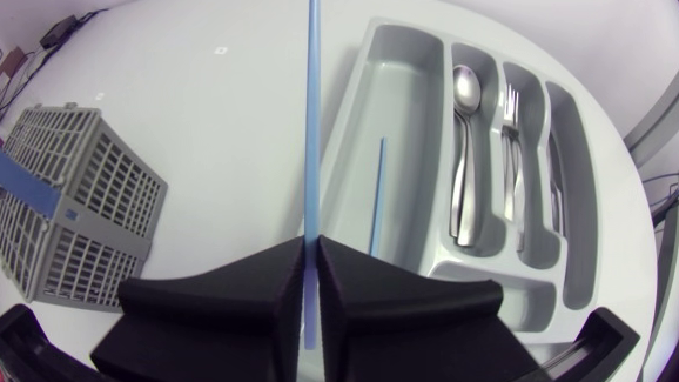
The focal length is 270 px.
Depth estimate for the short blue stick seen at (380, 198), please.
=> About 225 mm.
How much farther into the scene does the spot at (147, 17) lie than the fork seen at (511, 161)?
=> About 154 mm.
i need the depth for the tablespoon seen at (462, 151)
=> About 243 mm.
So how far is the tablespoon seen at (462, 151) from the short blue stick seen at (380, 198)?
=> About 100 mm.
